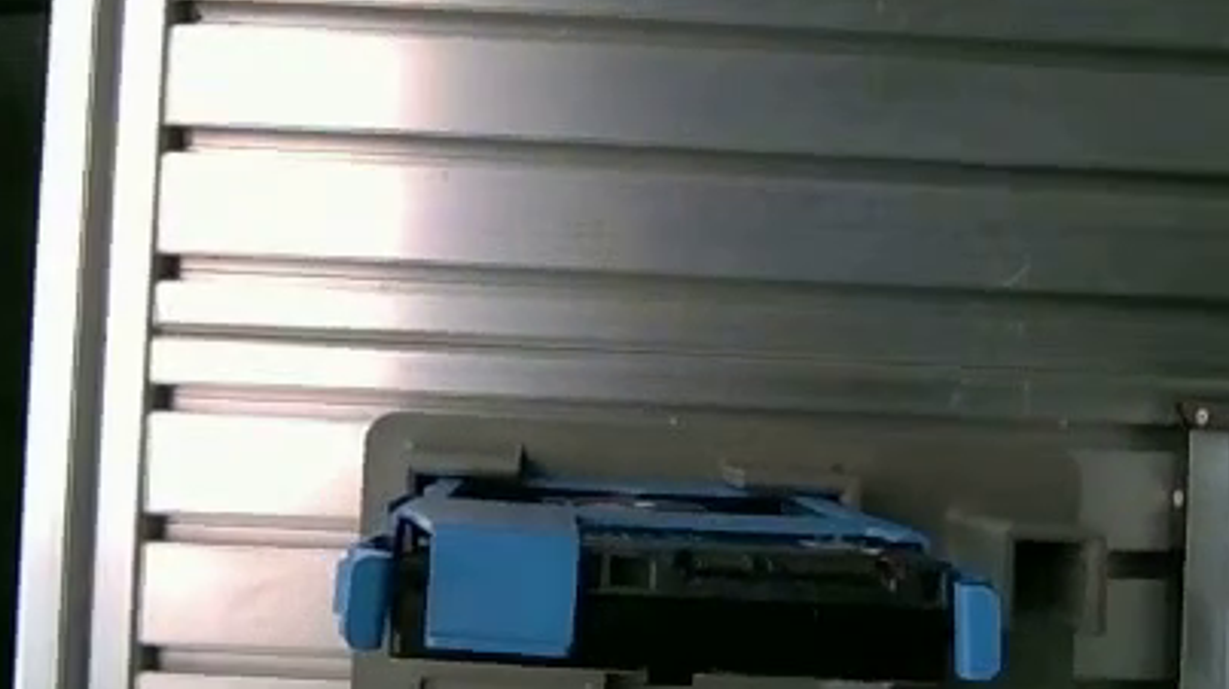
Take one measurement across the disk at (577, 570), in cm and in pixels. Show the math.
Real size ~ 11.4 cm
Endpoints: (346, 549), (999, 609)
Size in the image = sqrt((999 - 346)**2 + (609 - 549)**2) = 656 px
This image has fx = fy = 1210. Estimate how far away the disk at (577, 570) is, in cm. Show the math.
Depth = focal length * real size / size in the image = 1210 * 11.4 / 656 = 21.0 cm
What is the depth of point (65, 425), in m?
0.365
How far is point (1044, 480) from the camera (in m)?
0.370
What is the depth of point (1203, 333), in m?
0.376
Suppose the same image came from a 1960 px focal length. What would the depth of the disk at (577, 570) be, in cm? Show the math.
Depth = focal length * real size / size in the image = 1960 * 11.4 / 656 = 34.1 cm
